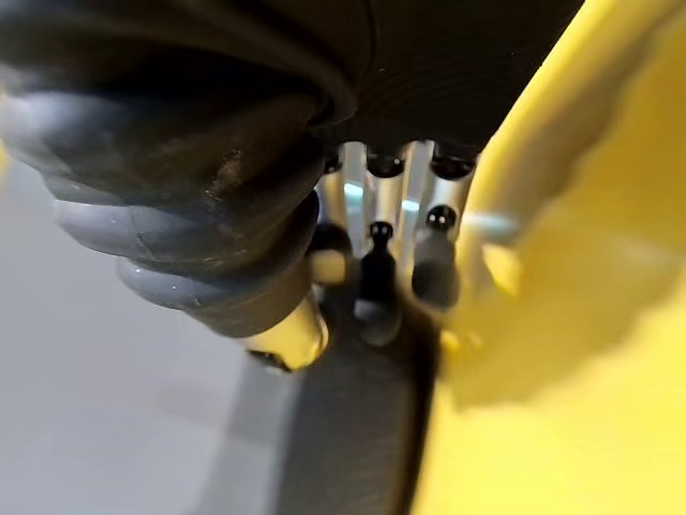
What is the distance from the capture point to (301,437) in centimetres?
11.9

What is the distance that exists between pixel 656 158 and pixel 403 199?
0.474 feet

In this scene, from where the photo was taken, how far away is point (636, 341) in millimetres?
151

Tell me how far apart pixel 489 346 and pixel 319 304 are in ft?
0.399

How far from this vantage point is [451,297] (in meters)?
0.095

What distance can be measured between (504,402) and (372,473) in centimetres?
9.5

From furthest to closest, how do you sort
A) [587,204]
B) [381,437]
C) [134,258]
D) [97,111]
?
[587,204], [381,437], [134,258], [97,111]

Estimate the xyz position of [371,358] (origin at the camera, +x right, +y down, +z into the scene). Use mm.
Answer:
(15, 36, 131)

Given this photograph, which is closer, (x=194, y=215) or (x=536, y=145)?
(x=194, y=215)

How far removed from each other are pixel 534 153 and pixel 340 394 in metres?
0.164

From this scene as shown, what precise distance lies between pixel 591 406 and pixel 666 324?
0.050 m

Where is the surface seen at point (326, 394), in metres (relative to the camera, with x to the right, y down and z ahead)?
(-0.003, 0.048, 0.126)

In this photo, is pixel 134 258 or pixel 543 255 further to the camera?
pixel 543 255

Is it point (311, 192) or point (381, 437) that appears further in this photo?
point (381, 437)

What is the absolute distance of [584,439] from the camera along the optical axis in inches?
5.82

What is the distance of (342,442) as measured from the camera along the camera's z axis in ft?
0.404

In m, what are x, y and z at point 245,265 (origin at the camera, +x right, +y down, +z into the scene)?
(-0.019, -0.001, 0.069)

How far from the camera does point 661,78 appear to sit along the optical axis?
0.463 ft

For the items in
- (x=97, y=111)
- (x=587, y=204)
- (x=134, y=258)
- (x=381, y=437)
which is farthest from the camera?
(x=587, y=204)

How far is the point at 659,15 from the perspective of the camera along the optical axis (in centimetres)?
13.2

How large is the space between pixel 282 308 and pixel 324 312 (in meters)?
0.041

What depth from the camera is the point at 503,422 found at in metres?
0.172

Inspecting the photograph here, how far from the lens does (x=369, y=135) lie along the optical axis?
0.231 feet
